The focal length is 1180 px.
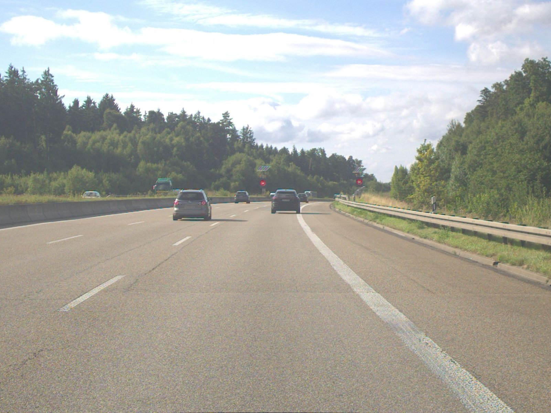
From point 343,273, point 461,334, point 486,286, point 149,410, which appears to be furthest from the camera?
point 343,273

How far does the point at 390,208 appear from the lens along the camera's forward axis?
190ft

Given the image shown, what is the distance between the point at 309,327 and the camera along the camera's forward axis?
42.3 ft

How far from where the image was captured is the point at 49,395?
8.61 meters

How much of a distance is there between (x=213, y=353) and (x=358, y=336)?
202 centimetres

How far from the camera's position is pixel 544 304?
630 inches

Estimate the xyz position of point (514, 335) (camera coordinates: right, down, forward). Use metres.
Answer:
(2.53, 1.35, 12.51)

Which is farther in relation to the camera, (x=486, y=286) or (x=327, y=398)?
(x=486, y=286)

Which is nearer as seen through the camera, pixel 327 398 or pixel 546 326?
pixel 327 398

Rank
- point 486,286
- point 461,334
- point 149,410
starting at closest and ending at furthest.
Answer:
point 149,410 → point 461,334 → point 486,286

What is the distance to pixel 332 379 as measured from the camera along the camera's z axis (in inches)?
376

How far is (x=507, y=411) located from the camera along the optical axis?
8183 millimetres

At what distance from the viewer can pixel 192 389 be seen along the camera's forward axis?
881 cm

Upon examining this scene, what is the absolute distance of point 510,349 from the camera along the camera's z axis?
11.5 metres

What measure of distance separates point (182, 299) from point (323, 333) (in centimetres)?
423

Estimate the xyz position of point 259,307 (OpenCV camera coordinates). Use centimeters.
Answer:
(-20, 129, 1525)

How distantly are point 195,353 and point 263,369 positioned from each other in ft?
3.42

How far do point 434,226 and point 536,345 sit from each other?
29951mm

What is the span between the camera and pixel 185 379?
30.5ft

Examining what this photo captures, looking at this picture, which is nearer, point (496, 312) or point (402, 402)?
point (402, 402)

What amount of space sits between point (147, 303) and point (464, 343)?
5171 millimetres

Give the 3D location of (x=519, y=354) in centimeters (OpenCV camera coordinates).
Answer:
(228, 138, 1109)

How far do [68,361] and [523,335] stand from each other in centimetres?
497
